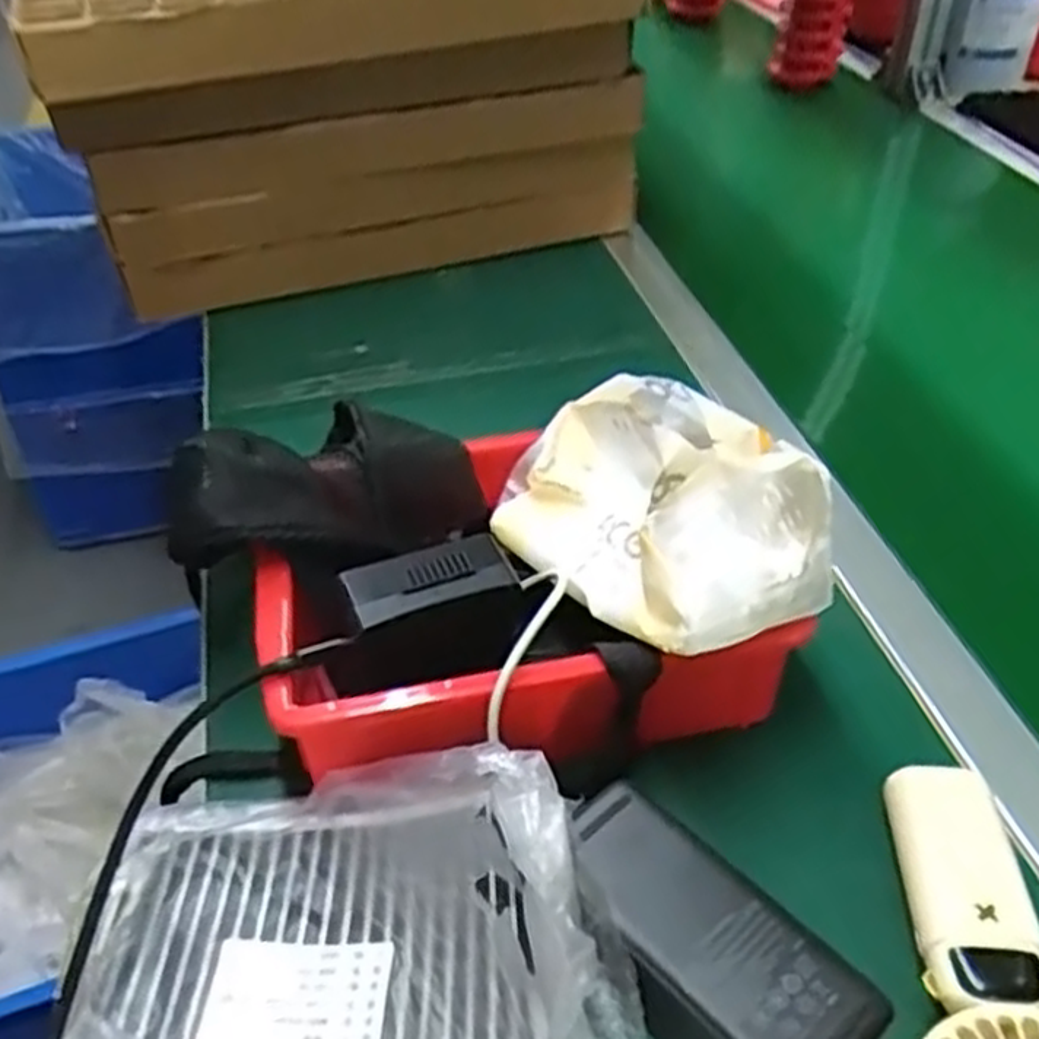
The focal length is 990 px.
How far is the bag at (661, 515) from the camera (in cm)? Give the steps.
Edge pixels: (535, 442), (831, 604)
True size ≈ 15.6 cm
Apparent size = √((831 - 535)² + (604 - 442)²) = 337 px
Distance = focal length · true size / apparent size = 990 · 15.6 / 337 = 45.8 cm
